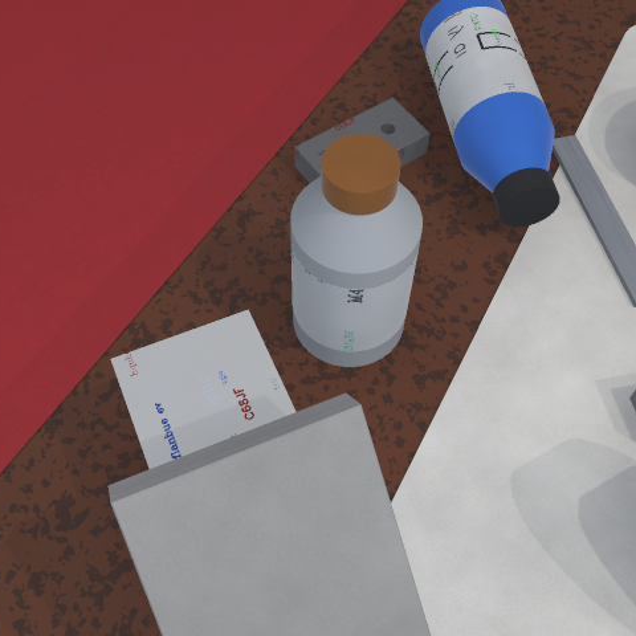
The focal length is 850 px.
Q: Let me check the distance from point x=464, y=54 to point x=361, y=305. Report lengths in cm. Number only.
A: 17.3
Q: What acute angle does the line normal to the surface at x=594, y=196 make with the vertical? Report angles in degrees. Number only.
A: 0
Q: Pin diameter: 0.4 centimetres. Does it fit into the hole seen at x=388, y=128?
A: yes
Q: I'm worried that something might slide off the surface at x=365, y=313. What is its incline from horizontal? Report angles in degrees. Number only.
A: 90
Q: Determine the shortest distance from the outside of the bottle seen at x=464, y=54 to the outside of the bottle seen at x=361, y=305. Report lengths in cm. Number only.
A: 6.0
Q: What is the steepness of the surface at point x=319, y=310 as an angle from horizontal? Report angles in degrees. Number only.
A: 90
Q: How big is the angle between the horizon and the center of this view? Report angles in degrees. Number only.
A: 58
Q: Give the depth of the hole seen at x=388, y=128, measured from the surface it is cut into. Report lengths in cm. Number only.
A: 0.7
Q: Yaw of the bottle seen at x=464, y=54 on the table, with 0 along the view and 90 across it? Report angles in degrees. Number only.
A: 10
